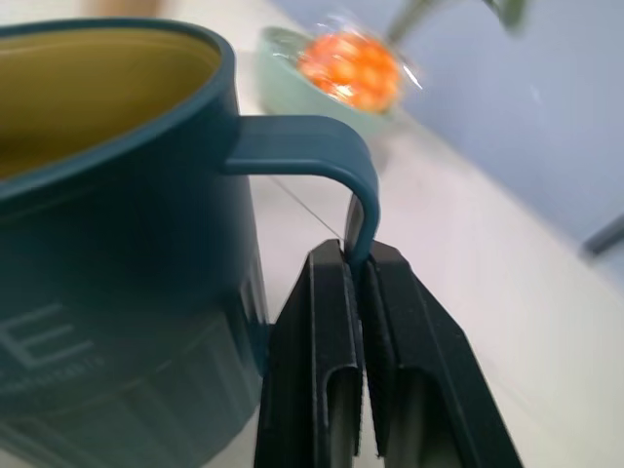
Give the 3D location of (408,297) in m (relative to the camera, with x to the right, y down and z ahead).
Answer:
(0.018, 0.011, 0.068)

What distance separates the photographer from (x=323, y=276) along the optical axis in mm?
73

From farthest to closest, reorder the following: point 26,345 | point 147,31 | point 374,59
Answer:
point 374,59
point 147,31
point 26,345

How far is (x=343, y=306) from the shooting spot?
0.218 feet

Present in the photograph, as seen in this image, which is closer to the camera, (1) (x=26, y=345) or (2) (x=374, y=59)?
(1) (x=26, y=345)

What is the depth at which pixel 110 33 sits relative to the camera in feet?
0.308

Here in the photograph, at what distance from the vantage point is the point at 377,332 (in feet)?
0.215

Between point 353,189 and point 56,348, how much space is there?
0.196 feet

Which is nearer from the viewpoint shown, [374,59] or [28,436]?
[28,436]

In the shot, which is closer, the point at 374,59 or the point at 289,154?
the point at 289,154

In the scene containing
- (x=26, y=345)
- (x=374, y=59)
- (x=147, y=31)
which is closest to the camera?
(x=26, y=345)

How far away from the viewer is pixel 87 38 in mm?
95

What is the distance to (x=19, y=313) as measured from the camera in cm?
6.1

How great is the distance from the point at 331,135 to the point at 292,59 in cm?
30.7

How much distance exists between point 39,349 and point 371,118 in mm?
334

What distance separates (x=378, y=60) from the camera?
0.355 metres

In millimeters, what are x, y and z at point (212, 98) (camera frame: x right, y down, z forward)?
(-15, -22, 63)

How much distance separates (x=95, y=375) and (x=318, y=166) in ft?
0.197

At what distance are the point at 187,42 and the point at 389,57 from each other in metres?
0.322

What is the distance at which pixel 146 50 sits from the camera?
0.311ft

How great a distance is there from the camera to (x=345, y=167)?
6.8cm

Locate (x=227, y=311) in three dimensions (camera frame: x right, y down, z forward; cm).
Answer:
(-1.8, 1.8, 8.7)

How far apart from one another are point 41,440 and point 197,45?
3.76 inches
